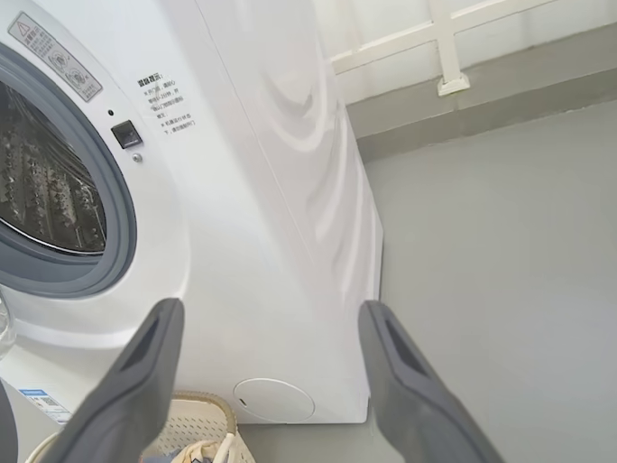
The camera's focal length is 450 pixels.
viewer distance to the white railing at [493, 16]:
113.5 centimetres
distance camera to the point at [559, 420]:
53.2 centimetres
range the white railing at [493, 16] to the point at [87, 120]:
105.1 centimetres
